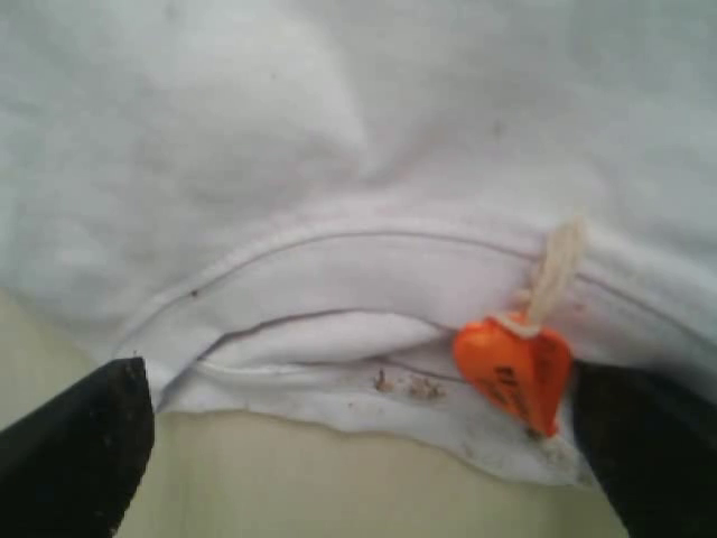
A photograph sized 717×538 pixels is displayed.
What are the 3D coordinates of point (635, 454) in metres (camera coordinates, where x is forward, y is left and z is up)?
(0.098, -0.049, -0.037)

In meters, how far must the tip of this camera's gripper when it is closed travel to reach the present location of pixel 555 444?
0.046

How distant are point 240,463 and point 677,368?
0.395 feet

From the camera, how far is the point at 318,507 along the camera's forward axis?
162 mm

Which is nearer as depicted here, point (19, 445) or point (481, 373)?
point (19, 445)

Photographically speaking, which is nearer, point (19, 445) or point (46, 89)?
point (19, 445)

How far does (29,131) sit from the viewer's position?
0.440 feet

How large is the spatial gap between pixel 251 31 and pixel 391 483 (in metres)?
0.119

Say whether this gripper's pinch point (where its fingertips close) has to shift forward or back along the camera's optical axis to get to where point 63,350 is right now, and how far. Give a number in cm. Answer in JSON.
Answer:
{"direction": "forward", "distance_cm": 5.2}

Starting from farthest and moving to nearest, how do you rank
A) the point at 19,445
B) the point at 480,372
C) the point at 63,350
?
the point at 63,350 > the point at 480,372 > the point at 19,445

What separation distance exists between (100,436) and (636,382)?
0.095 meters

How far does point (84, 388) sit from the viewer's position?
10.0 centimetres

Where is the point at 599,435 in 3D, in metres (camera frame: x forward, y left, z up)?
(0.110, -0.048, -0.038)

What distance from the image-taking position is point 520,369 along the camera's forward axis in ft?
0.358

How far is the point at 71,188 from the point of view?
5.49 inches

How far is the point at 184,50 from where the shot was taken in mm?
112

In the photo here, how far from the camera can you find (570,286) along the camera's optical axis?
0.103 metres

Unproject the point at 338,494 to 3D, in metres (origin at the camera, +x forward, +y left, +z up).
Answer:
(0.158, 0.005, -0.072)

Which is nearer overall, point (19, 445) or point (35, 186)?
point (19, 445)

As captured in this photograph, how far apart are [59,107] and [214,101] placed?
1.68 inches

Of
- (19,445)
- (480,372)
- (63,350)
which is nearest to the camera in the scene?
(19,445)

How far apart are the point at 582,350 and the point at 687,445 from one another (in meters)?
0.028

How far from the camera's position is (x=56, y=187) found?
14.1 cm

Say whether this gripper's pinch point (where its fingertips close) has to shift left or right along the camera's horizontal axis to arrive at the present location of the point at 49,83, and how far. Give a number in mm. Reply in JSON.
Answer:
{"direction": "left", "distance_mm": 71}

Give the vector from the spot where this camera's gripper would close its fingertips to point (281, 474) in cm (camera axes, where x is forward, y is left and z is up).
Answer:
(4.2, 2.4, -3.5)

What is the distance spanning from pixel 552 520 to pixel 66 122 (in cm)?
15.5

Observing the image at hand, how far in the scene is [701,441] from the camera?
8.0 cm
